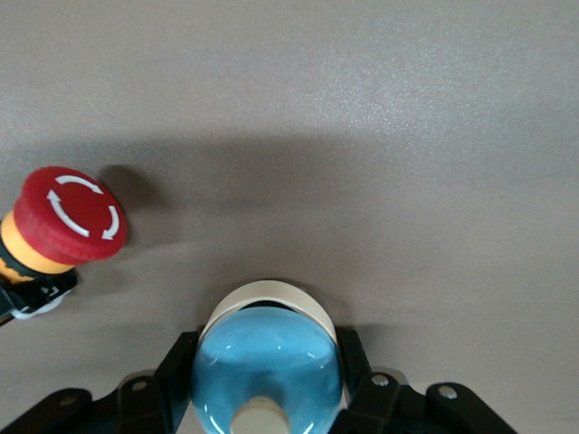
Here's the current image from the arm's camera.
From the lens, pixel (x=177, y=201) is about 144 millimeters away.
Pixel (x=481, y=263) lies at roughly 143 millimeters from the camera.
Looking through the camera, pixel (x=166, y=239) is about 147 millimeters away.
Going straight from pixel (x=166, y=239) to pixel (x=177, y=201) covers 17 millimeters.
